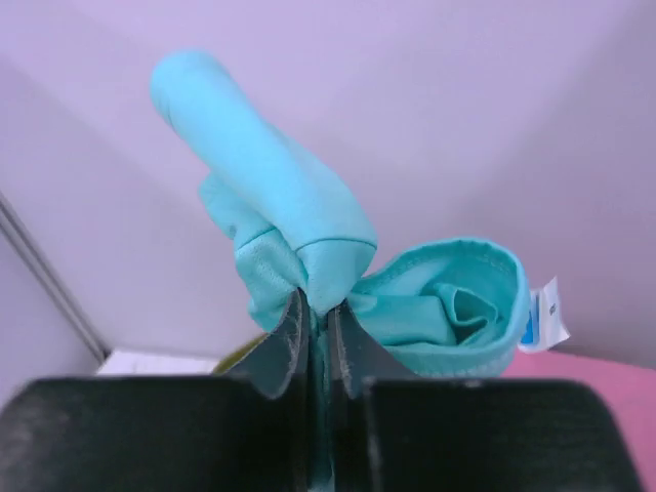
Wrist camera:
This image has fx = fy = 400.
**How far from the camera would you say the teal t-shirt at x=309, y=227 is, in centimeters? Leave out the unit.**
12.8

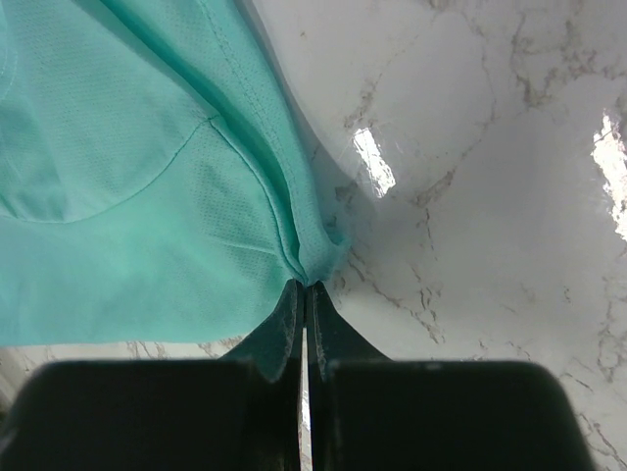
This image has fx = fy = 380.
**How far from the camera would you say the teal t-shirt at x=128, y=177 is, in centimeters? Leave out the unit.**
17.8

